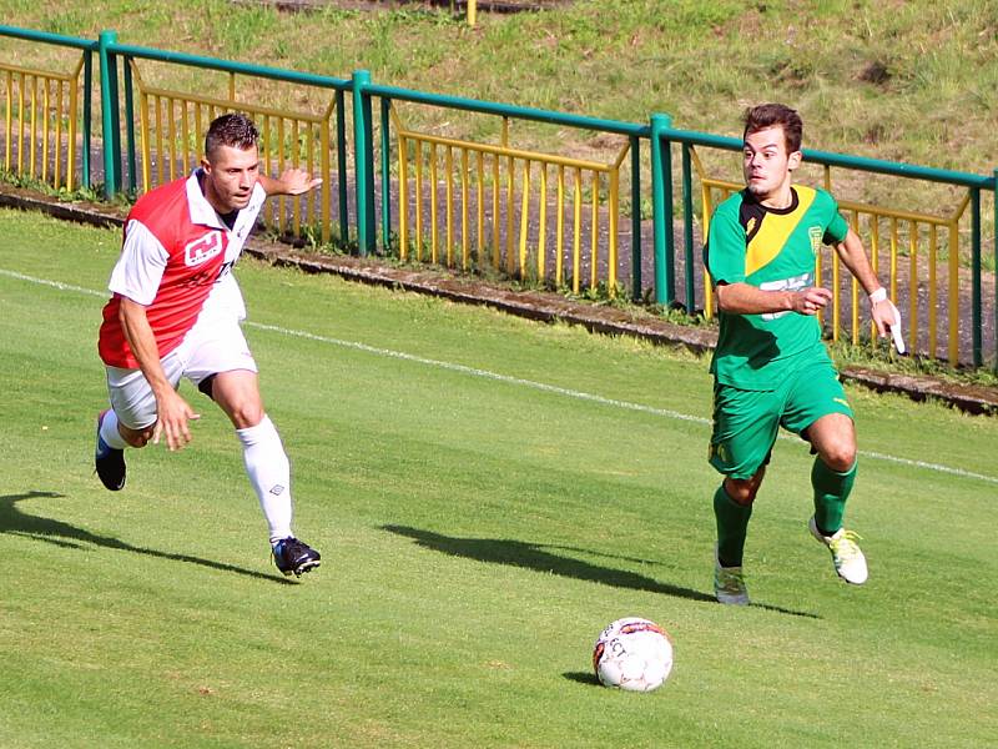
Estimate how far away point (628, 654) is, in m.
13.750
